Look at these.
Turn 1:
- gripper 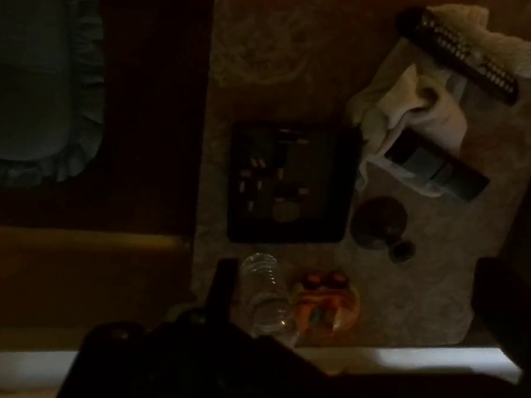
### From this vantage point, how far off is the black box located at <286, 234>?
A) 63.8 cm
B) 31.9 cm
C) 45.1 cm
A

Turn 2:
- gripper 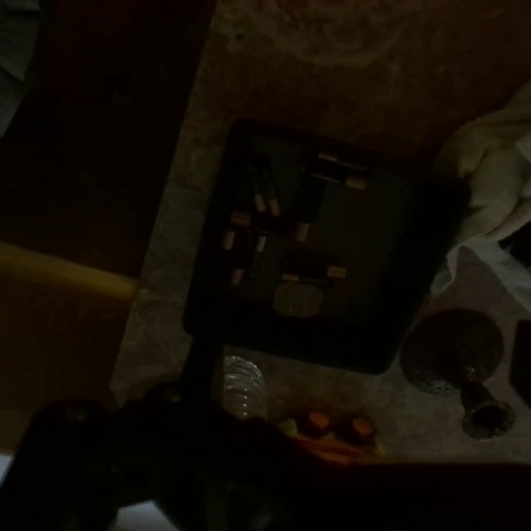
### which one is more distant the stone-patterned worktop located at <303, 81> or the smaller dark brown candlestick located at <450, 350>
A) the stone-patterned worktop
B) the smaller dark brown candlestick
B

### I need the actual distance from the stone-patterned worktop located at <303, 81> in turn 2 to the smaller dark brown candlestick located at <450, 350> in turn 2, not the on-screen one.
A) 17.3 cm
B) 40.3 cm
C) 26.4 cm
C

